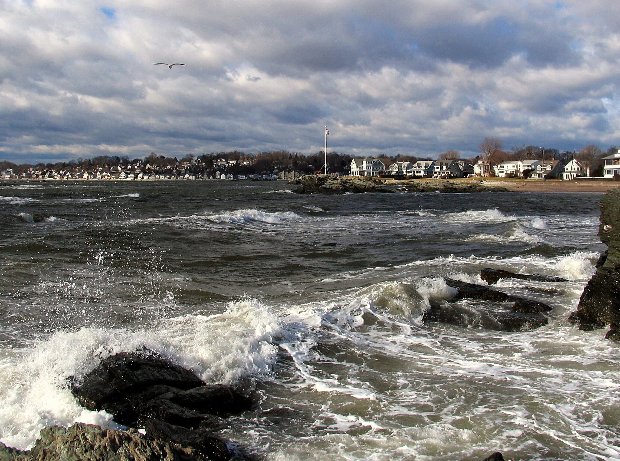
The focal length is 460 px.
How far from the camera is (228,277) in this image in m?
13.4

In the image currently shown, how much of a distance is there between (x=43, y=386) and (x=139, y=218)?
24377mm

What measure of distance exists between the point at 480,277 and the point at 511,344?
4822mm

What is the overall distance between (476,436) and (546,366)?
270 cm

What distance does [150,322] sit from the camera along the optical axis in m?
9.05

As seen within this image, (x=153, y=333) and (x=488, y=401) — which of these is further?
(x=153, y=333)

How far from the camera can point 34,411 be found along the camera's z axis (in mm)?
5288

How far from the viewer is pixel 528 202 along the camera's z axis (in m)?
47.0

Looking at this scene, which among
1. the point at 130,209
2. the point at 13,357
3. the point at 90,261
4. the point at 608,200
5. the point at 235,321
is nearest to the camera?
the point at 13,357

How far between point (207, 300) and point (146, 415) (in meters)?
5.70

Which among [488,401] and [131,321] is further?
[131,321]

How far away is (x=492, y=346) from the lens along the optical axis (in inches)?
311

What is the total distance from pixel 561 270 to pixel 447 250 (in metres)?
4.86

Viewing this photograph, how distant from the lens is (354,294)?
11.2m

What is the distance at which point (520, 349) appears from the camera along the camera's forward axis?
25.1 feet

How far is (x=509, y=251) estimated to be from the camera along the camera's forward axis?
1734cm

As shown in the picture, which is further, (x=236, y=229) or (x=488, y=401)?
(x=236, y=229)

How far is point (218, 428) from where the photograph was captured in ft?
17.2

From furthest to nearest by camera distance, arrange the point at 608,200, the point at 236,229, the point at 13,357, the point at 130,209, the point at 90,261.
the point at 130,209 → the point at 236,229 → the point at 90,261 → the point at 608,200 → the point at 13,357

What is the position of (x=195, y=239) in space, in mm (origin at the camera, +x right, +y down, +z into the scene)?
(-4942, 342, 20668)

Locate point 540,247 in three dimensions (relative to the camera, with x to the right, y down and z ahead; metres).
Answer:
(9.20, 0.68, 17.85)

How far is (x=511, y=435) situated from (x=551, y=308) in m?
5.88

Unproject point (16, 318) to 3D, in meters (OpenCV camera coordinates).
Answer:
(-5.47, 1.64, 9.22)
